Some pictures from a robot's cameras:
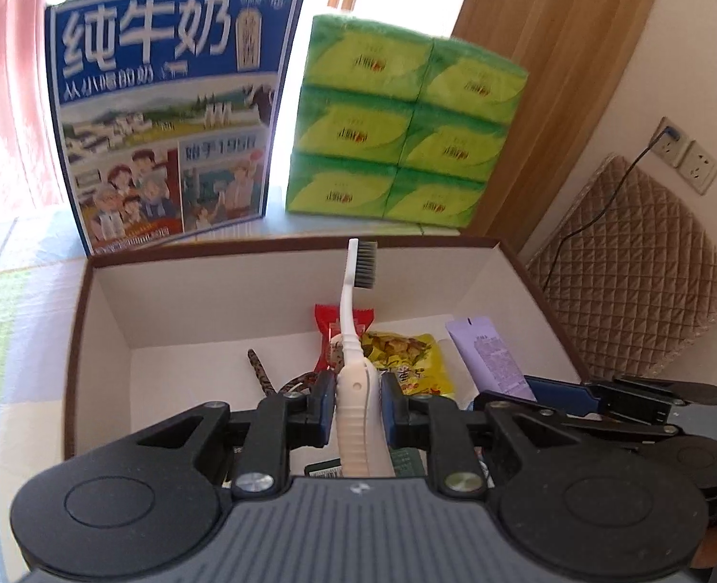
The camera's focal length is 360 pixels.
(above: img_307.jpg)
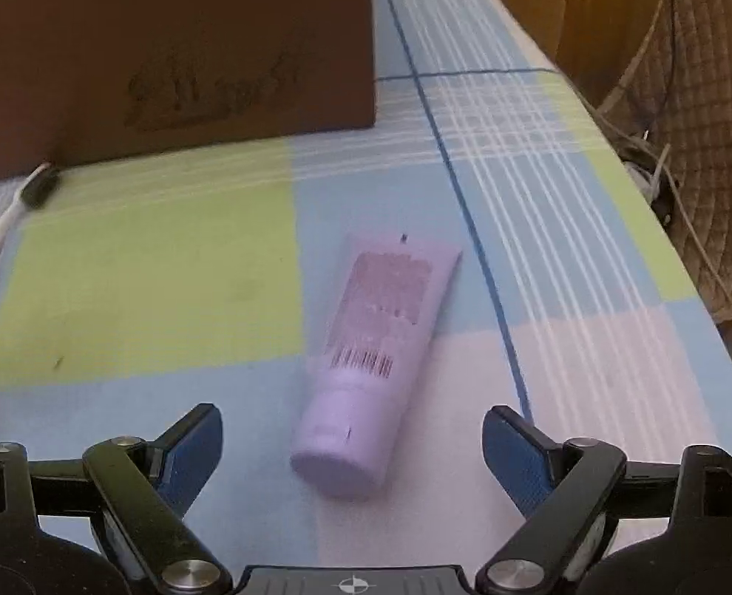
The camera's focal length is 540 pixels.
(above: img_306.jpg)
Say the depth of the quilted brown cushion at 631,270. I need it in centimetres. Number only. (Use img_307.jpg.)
58.7
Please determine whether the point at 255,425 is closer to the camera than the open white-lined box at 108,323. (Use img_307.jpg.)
yes
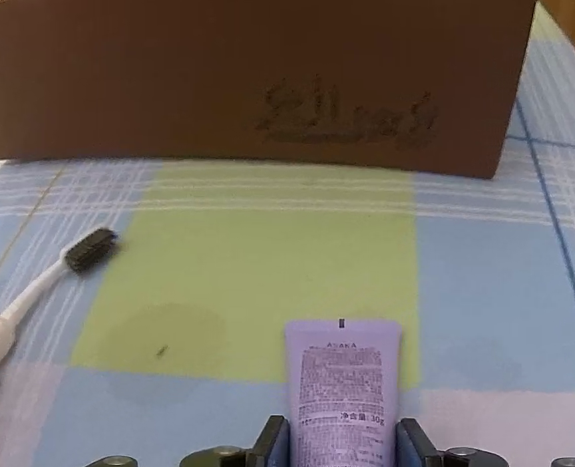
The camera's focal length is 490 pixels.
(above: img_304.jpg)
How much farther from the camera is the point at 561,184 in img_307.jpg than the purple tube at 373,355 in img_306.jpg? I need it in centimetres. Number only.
59.6
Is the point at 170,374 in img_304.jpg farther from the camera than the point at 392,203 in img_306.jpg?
no
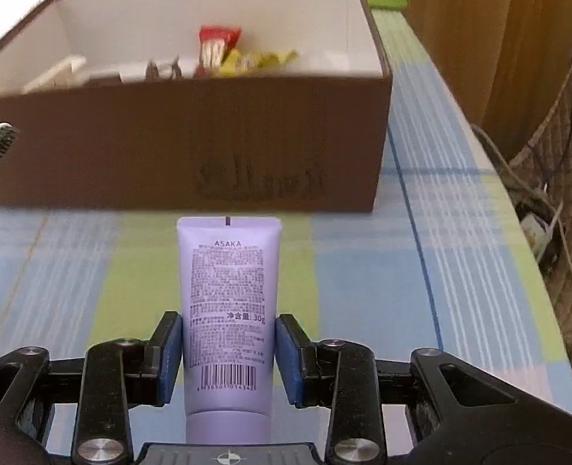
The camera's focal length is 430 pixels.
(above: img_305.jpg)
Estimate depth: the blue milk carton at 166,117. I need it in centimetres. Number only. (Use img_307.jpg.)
25.5
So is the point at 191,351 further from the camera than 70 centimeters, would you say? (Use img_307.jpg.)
no
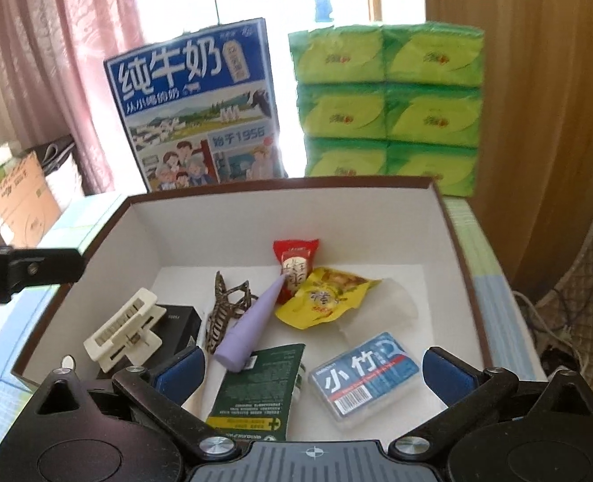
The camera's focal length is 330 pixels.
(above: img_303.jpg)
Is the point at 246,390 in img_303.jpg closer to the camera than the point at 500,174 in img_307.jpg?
yes
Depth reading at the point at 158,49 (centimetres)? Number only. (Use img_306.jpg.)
22.5
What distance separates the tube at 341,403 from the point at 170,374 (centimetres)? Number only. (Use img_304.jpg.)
8.2
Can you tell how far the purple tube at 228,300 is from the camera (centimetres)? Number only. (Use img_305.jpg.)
14.1
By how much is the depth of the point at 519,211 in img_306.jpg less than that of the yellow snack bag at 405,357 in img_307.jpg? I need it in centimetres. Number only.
6.5
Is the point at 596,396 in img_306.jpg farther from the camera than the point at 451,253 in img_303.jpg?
no
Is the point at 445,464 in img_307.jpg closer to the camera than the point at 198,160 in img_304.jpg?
yes
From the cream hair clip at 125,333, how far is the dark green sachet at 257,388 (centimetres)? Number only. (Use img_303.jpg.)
12.4
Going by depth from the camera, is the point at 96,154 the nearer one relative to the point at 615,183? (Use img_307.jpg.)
yes
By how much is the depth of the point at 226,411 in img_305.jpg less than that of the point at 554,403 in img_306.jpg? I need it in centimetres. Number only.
6.3
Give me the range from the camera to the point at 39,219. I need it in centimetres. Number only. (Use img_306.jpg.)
25.6
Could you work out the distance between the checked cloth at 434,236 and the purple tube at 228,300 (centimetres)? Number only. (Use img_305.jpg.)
21.0
